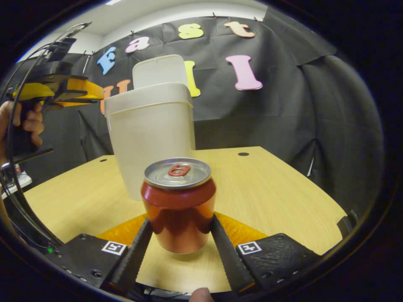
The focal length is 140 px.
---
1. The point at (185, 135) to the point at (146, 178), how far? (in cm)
19.4 centimeters
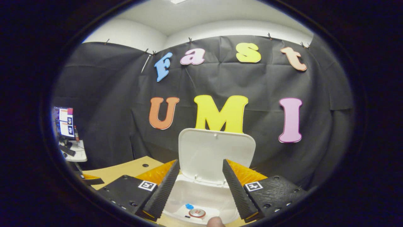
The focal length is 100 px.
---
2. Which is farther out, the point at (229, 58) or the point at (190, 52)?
The point at (190, 52)
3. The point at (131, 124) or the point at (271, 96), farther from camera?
The point at (131, 124)
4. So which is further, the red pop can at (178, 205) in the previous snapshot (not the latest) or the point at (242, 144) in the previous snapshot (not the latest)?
The point at (242, 144) in the previous snapshot (not the latest)
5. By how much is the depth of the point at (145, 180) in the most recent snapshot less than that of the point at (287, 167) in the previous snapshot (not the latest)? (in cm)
36.6 centimeters
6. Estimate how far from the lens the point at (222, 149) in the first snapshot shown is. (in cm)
78.2 centimeters
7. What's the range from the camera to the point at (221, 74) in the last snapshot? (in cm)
63.4 centimeters
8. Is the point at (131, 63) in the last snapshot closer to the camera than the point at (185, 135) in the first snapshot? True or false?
False
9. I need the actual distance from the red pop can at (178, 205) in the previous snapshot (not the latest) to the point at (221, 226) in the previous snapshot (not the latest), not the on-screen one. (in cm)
5.3 centimeters
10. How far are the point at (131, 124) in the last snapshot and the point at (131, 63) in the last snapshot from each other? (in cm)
83.1 centimeters
